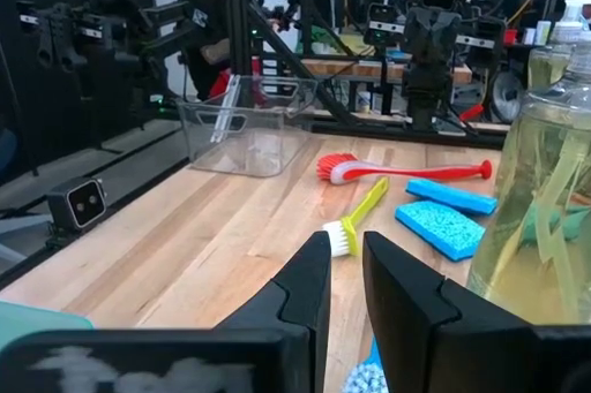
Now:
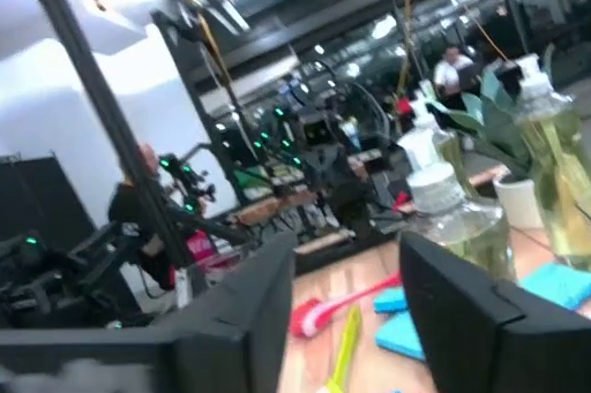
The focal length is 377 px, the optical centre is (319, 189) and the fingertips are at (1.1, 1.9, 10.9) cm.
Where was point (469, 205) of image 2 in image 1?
out of view
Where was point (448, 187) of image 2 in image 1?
out of view
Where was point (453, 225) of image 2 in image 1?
out of view
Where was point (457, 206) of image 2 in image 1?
out of view
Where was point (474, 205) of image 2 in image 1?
out of view
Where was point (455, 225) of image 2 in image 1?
out of view
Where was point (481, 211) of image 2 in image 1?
out of view
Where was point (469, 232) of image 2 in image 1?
out of view
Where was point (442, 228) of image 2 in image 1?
[585, 98]
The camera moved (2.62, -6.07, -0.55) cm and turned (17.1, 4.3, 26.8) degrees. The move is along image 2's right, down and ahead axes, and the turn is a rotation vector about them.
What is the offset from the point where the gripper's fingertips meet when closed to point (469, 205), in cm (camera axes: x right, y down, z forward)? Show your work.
Match in image 1: out of view, so can't triangulate
Estimated depth ≈ 20.6 cm
Right of the camera = (x − centre x) × depth ÷ focal length = (469 − 319) × 20.6 ÷ 377 = 8.2 cm
Down from the camera = (y − centre y) × depth ÷ focal length = (205 − 189) × 20.6 ÷ 377 = 0.9 cm
From the fingertips = (right, down, depth) − fingertips = (8.2, 0.9, 20.6) − (1.1, 1.9, 10.9) = (7.1, -1.0, 9.7) cm
Between the fingers? no
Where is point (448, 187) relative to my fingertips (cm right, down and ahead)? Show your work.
Match in image 1: out of view, so can't triangulate
Estimated depth ≈ 20.2 cm
Right of the camera = (x − centre x) × depth ÷ focal length = (448 − 319) × 20.2 ÷ 377 = 6.9 cm
Down from the camera = (y − centre y) × depth ÷ focal length = (187 − 189) × 20.2 ÷ 377 = -0.1 cm
From the fingertips = (right, down, depth) − fingertips = (6.9, -0.1, 20.2) − (1.1, 1.9, 10.9) = (5.8, -2.0, 9.3) cm
Between the fingers? no
